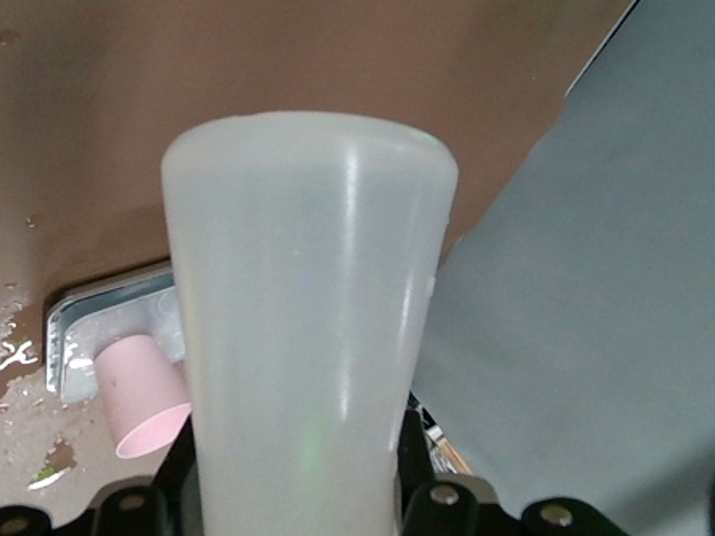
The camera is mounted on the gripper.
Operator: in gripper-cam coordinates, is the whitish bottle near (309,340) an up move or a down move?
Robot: up
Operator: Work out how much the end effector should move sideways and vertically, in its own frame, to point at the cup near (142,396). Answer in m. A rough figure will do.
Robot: 0.15 metres left, 0.13 metres down
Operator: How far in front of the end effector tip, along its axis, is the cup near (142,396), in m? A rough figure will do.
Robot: 0.32 metres
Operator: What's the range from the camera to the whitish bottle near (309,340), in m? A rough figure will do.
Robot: 0.13 metres
